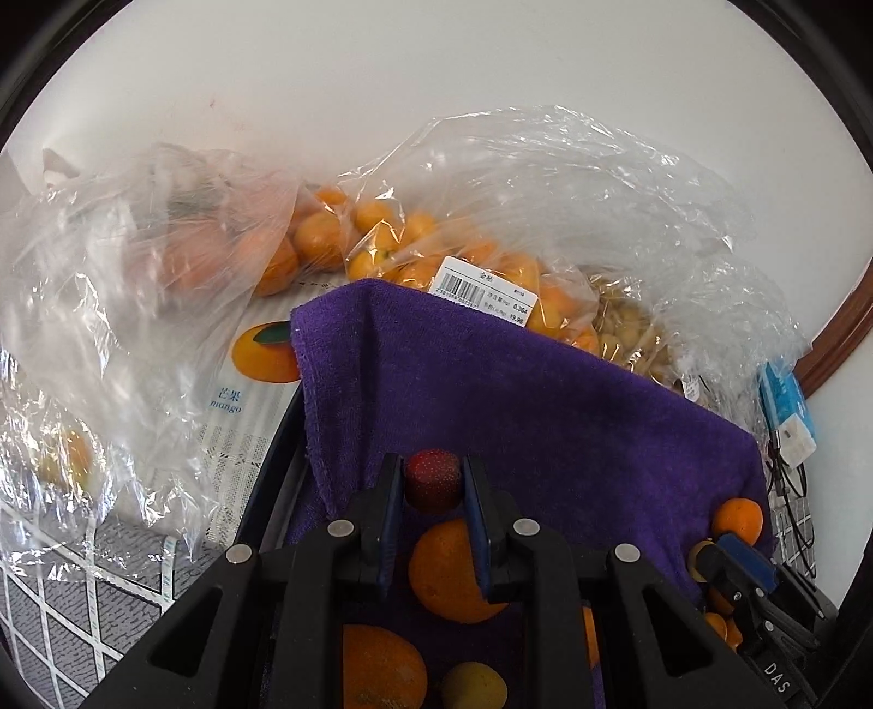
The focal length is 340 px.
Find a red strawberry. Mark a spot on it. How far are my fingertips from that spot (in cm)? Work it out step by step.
Where the fingertips would meet: pixel (431, 466), depth ≈ 13.1 cm
Red strawberry: pixel (431, 488), depth ≈ 10.6 cm
Forward = object depth - fingertip depth = 10.6 - 13.1 = -2.5 cm
Right of the fingertips ≈ 0.0 cm
Down from the fingertips ≈ 0.1 cm
Straight-line distance = sqrt(forward^2 + right^2 + down^2) = sqrt((-2.5)^2 + 0.0^2 + 0.1^2) = 2.5 cm
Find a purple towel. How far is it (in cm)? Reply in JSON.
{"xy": [598, 454], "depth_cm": 16.7}
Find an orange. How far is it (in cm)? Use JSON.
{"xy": [441, 564], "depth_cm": 9.4}
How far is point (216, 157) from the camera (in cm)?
14.2
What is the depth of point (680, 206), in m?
0.137
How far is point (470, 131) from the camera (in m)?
0.150
